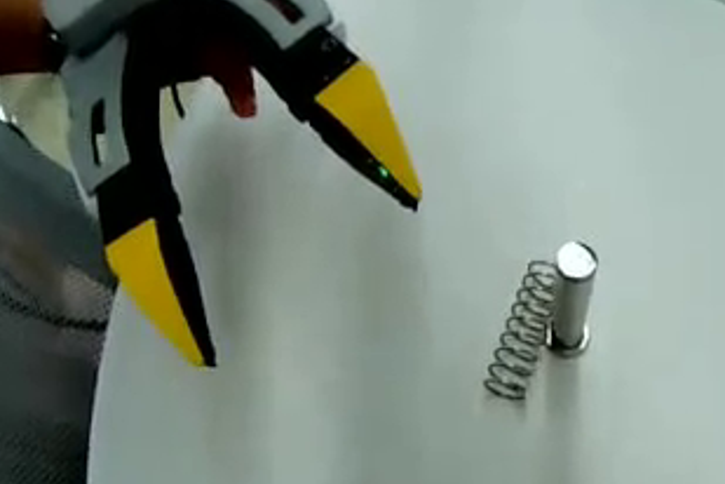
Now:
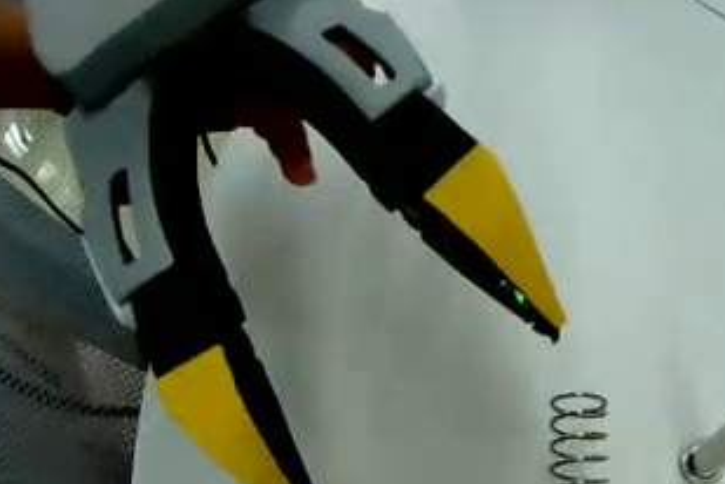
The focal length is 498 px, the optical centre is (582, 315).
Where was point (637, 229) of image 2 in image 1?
[536, 146]
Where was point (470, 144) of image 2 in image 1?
[353, 60]
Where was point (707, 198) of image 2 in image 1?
[607, 120]
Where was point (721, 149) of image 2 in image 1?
[629, 79]
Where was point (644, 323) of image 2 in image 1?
[532, 223]
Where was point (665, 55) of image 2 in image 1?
[589, 1]
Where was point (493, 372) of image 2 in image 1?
[395, 266]
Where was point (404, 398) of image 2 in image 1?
[320, 290]
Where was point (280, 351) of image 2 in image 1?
[225, 259]
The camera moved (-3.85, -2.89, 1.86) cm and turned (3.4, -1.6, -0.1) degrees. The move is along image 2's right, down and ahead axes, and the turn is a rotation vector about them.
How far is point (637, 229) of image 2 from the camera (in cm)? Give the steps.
Match in image 1: (536, 146)
Lens distortion: too large to triangulate
Depth ~ 20.9 cm
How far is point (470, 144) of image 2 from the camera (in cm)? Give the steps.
Match in image 1: (353, 60)
Lens distortion: too large to triangulate
Depth ~ 11.3 cm
